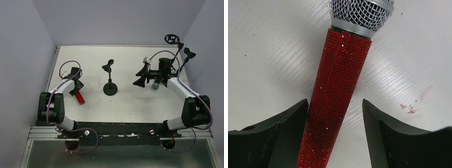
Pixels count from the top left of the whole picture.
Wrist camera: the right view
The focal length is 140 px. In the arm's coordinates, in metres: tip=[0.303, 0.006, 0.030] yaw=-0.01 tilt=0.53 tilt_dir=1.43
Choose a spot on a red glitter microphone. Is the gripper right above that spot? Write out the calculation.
Red glitter microphone: pixel (340, 80)
Where the gripper would land: (334, 103)
Offset right in the picture ~ 0.004 m
Offset up in the picture ~ 0.034 m
Picture right, in the arm's axes = (cos(yaw), sin(yaw)) = (cos(-0.01), sin(-0.01)) = (1.000, -0.010)
Picture up, in the arm's axes = (-sin(yaw), cos(yaw)) = (0.010, 1.000)
Move = offset right * picture right + offset up * picture up = 0.004 * (1.000, -0.010) + 0.034 * (0.010, 1.000) = (0.004, 0.034) m
New position = tip + move = (0.303, 0.006) + (0.004, 0.034) = (0.307, 0.040) m
Length of the move = sqrt(0.004**2 + 0.034**2) = 0.034 m
Lined up (within 0.02 m)? 0.034 >= 0.02, so no
